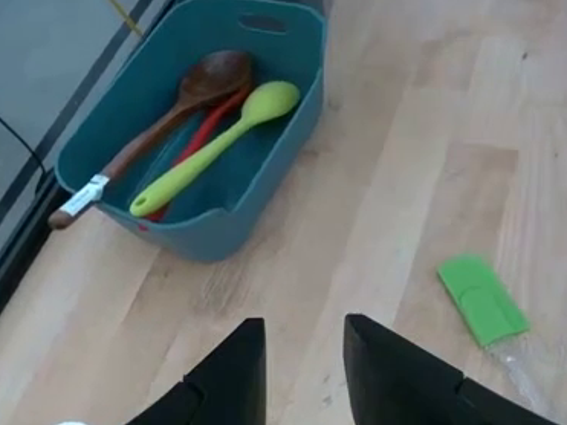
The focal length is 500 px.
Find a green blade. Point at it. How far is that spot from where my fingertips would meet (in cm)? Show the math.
Where the fingertips would meet: pixel (299, 333), depth ≈ 11.0 cm
Green blade: pixel (491, 315), depth ≈ 29.8 cm
Ahead = object depth - fingertip depth = 29.8 - 11.0 = 18.8 cm
Right of the fingertips ≈ 13.4 cm
Down from the fingertips ≈ 2.3 cm
Distance = √(ahead² + right² + down²) = √(18.8² + 13.4² + 2.3²) = 23.2 cm
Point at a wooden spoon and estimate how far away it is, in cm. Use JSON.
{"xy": [220, 74], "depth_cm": 42.4}
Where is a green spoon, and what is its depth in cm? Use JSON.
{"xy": [274, 97], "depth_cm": 40.3}
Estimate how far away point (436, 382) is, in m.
0.072
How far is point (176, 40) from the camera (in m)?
0.420
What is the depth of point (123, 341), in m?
0.366
